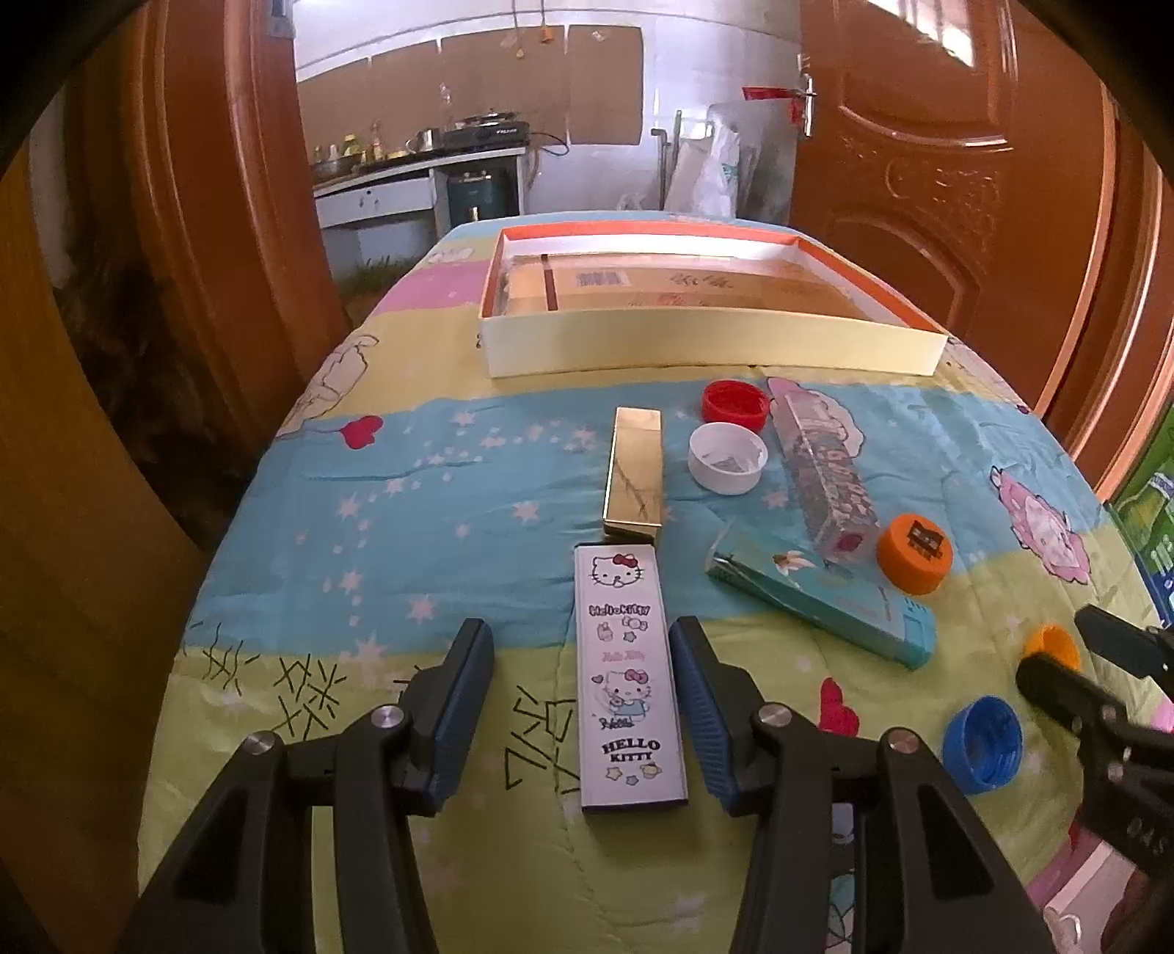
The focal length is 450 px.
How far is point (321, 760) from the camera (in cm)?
6.5
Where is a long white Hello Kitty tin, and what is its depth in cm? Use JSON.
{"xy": [629, 730], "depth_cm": 9.6}
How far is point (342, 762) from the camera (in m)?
0.061
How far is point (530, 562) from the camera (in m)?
0.142
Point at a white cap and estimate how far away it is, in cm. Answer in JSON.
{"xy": [727, 455], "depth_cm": 16.5}
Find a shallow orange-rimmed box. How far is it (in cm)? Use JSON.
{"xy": [617, 293], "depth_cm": 27.8}
